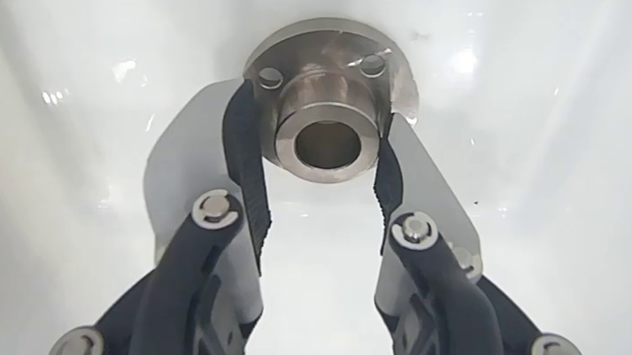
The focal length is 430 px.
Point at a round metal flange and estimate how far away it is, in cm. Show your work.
Location: (327, 81)
Opposite edges: (316, 19), (352, 177)
Size in pixels = √((352 - 316)² + (177 - 19)²) = 162 px
Actual size ≈ 4.9 cm
Depth = focal length · actual size / size in pixels = 430 · 4.9 / 162 = 13.0 cm
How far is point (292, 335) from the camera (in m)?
0.23
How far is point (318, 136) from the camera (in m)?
0.13
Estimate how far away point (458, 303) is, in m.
0.07
